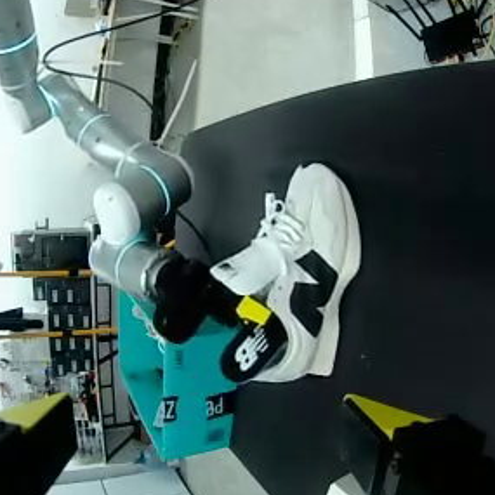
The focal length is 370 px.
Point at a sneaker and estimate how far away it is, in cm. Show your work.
Pixel: (301, 263)
Edge pixels: (231, 257), (346, 286)
Apparent span = sqrt((346 - 231)^2 + (286 - 257)^2) = 119 px
Real span ≈ 14.8 cm
Distance from the camera = focal length * real span / apparent span = 370 * 14.8 / 119 = 46.0 cm
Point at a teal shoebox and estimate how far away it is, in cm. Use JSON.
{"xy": [181, 393], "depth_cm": 65.6}
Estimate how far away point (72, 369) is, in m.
3.064
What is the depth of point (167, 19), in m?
3.213
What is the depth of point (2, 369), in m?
3.238
